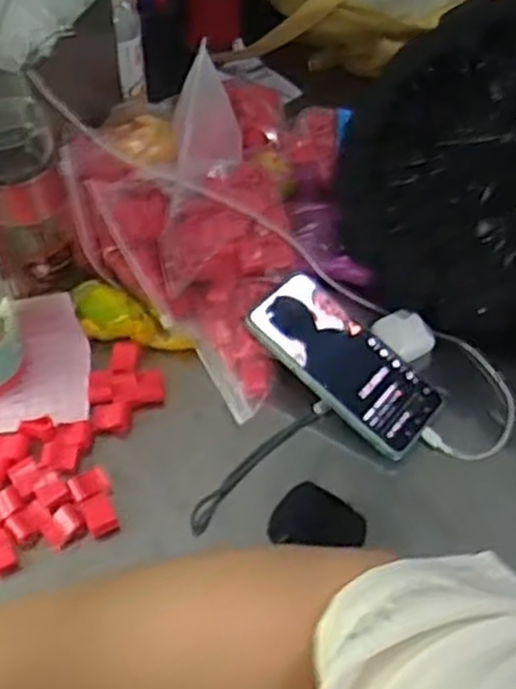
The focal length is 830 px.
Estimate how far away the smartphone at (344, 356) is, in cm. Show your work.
Edges: (266, 296), (418, 438)
Actual size across the view ~ 16.6 cm
Apparent size = sqrt((418 - 266)**2 + (438 - 296)**2) = 208 px
Depth = focal length * actual size / apparent size = 830 * 16.6 / 208 = 66.2 cm
